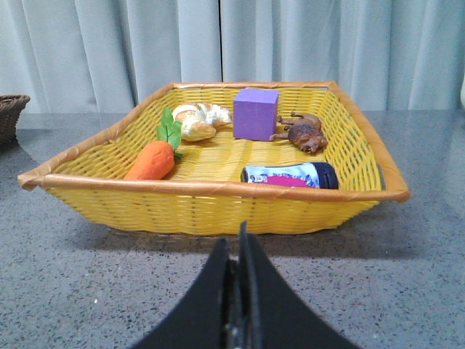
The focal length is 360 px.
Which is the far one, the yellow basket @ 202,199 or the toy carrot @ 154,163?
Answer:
toy carrot
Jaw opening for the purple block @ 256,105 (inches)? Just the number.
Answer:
2.4
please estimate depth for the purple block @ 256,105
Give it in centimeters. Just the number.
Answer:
50.0
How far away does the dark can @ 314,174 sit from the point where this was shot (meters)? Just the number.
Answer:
0.301
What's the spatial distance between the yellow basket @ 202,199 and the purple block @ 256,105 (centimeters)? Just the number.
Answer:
26.8
